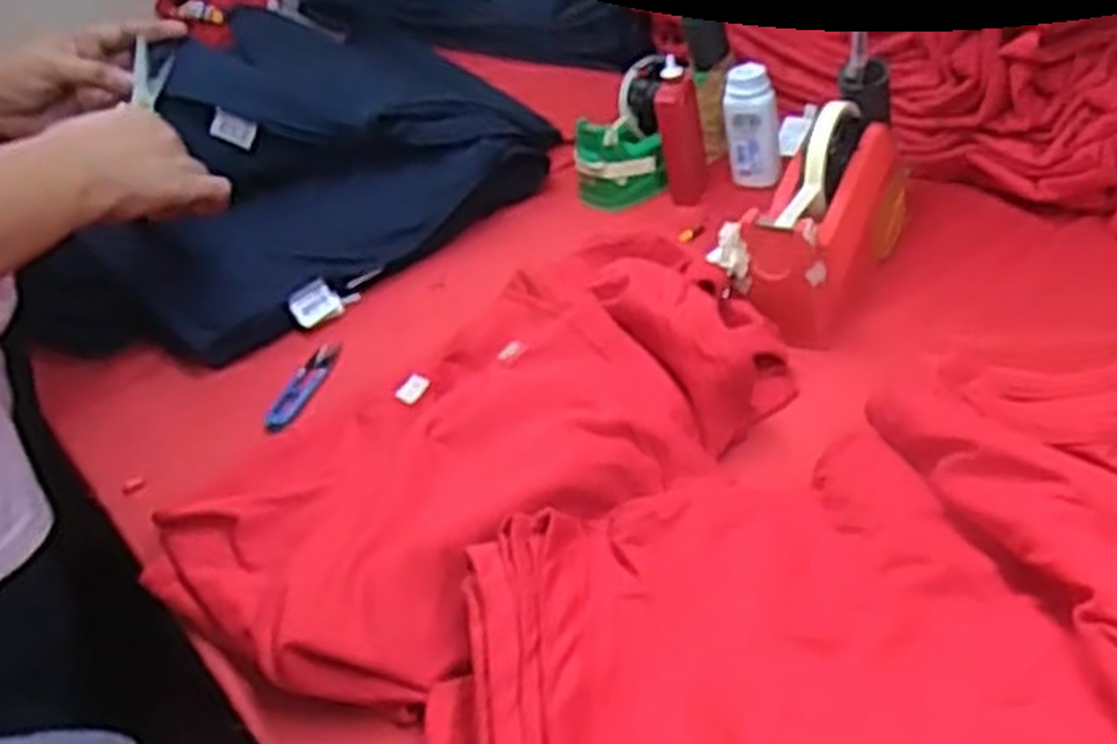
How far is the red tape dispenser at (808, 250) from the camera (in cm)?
79.5
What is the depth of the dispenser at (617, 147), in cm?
96.4
